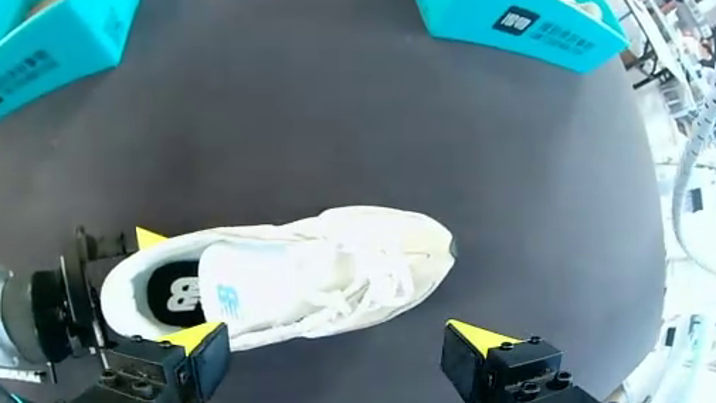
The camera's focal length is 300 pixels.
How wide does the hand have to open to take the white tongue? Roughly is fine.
2 inches.
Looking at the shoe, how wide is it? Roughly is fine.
3 inches.
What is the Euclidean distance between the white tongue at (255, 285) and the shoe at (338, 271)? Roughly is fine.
2 inches.
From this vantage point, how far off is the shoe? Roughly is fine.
8 inches.
